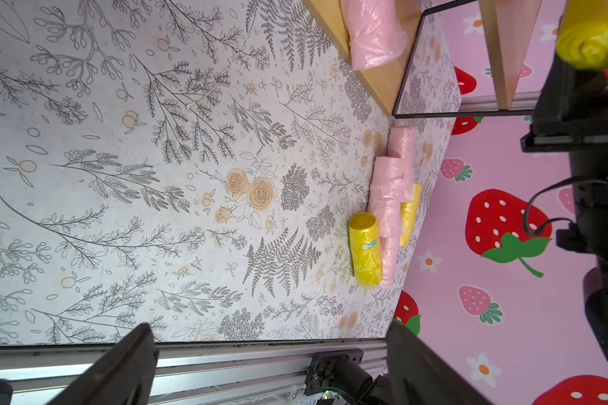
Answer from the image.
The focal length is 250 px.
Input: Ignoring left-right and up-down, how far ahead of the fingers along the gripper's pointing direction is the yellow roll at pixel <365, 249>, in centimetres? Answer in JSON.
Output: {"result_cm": 28.2}
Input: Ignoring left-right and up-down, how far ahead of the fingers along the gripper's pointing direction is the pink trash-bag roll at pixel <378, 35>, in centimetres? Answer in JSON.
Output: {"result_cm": 30.5}
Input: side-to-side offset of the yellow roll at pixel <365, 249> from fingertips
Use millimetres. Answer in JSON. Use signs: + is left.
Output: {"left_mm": -160}
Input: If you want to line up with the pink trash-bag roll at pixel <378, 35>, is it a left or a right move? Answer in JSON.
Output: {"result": "right"}
